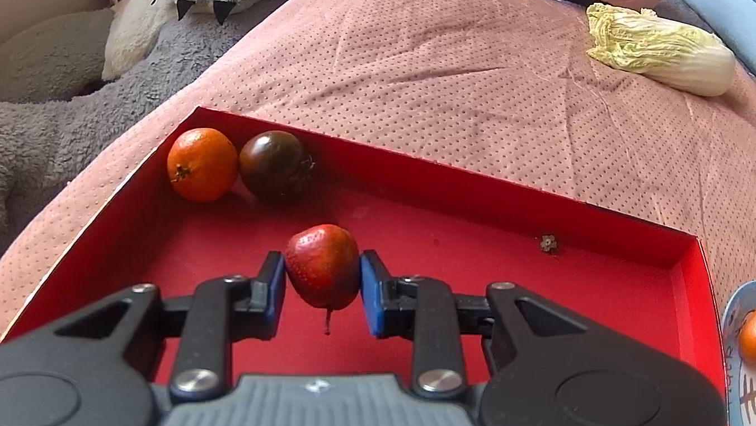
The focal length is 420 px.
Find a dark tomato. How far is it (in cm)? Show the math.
Location: (273, 163)
Opposite edges: (254, 136), (294, 196)
Apparent size = sqrt((294 - 254)**2 + (196 - 136)**2) = 72 px
Physical size ~ 3.8 cm
Distance from the camera = focal length * physical size / apparent size = 420 * 3.8 / 72 = 22.2 cm
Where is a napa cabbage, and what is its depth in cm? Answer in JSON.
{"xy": [660, 54], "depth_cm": 32.8}
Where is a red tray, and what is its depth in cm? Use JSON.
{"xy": [480, 185], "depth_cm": 21.3}
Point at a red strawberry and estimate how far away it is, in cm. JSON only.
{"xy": [322, 272], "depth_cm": 13.6}
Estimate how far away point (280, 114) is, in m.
0.29
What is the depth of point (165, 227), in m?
0.22
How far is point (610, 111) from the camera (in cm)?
30.9
